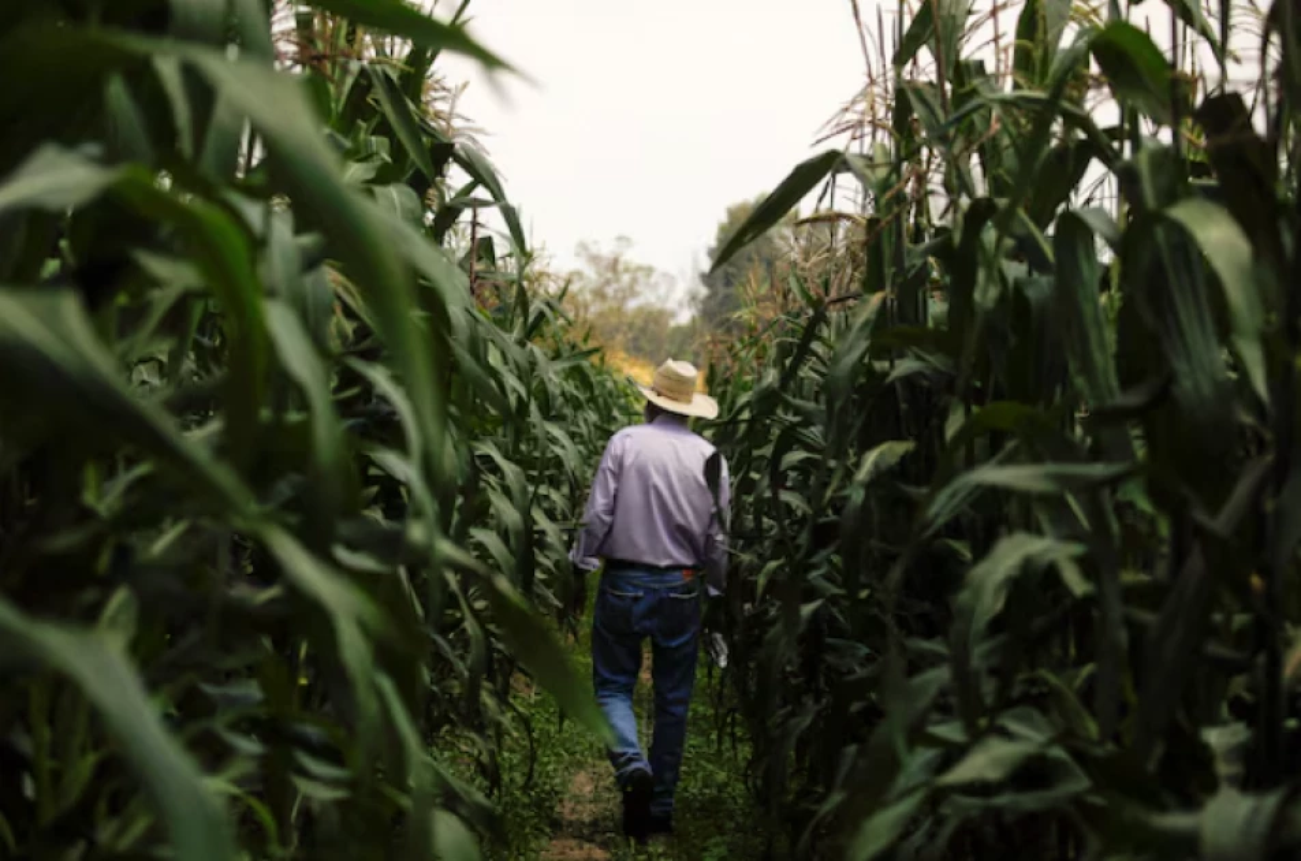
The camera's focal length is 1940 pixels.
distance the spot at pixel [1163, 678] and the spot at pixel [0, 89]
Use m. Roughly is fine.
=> approx 2.4 m
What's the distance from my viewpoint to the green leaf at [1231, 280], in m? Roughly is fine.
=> 3.6 m.
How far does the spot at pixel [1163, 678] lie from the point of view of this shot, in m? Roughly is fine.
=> It's 3.7 m away.
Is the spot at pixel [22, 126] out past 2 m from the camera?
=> Yes.
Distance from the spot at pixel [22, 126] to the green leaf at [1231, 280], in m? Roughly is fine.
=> About 2.3 m apart.
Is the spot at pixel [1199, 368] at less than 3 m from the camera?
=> No.
